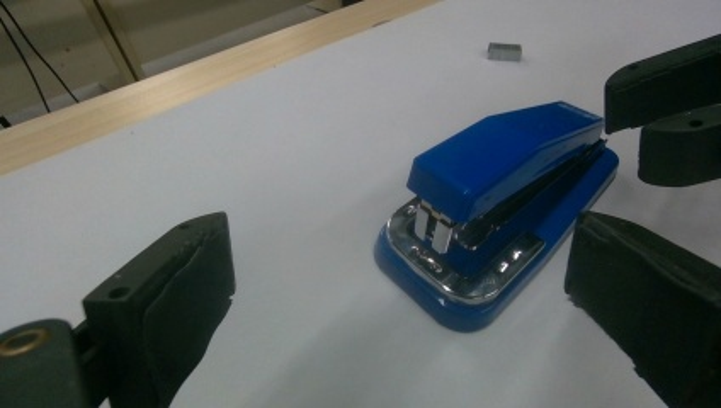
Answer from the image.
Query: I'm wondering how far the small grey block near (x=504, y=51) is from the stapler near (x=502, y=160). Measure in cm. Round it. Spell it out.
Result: Twenty centimetres
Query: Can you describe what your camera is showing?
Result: A blue stapler and a small grey block sit on a white surface with a wooden edge, with dark gripper fingers visible at the sides of the view.
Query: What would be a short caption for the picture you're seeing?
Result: Blue stapler between dark gripper fingers
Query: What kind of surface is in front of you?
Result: A white tabletop with a light wood edge
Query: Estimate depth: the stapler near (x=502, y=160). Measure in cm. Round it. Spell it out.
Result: Twelve centimetres
